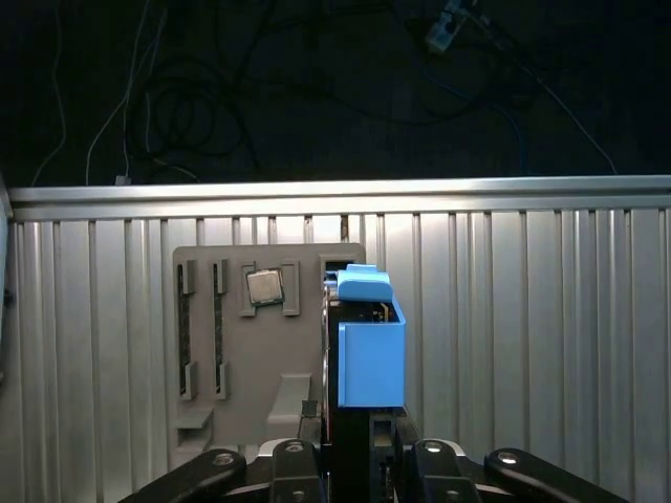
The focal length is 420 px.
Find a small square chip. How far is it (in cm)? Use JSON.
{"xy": [263, 285], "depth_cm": 43.6}
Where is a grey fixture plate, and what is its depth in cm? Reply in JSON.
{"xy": [245, 346], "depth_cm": 44.7}
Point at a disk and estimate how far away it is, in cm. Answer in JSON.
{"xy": [368, 350], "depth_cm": 11.8}
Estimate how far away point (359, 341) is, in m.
0.118
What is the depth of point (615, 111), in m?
1.291
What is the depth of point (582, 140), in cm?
129.0
